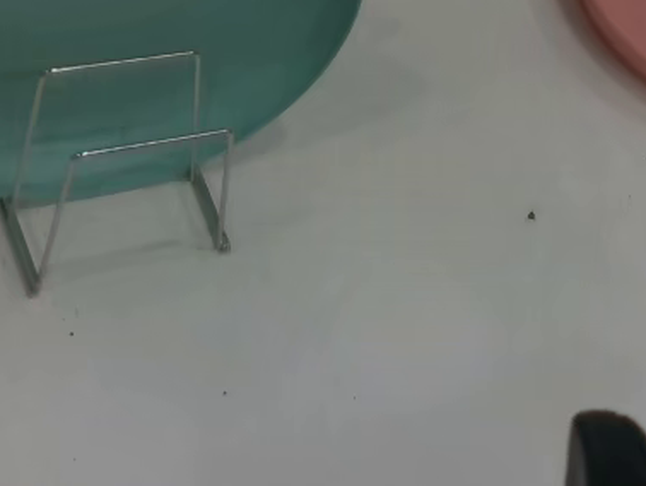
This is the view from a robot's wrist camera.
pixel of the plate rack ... (146, 146)
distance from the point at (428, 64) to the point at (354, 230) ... 4.4 inches
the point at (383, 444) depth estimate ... 17.7 inches
